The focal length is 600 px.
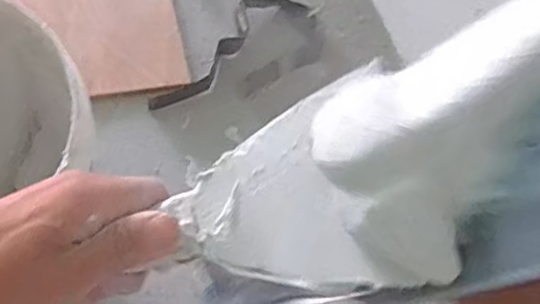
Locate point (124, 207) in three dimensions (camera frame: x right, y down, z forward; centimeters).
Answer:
(-6.9, 2.6, 27.9)

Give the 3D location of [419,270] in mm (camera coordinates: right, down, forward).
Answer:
(56, 46, 250)

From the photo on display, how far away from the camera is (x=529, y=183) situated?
0.23 m

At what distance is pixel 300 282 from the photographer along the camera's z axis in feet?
0.87

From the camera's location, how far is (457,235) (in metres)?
0.25

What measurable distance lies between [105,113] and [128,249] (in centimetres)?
65.1

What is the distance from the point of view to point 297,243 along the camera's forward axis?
26.7 centimetres

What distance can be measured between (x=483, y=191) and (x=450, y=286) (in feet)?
0.12

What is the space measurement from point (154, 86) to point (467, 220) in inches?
27.98

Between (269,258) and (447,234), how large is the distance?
0.07 m

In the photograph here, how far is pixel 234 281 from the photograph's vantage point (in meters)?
0.34

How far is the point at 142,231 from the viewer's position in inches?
10.63

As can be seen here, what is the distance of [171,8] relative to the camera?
0.99 metres

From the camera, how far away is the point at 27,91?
22.18 inches

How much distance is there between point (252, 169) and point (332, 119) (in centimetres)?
4.4

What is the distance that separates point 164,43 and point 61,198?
72.3 cm

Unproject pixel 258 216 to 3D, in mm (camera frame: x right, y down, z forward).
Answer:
(-6, 29, 276)

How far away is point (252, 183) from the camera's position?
0.926 feet
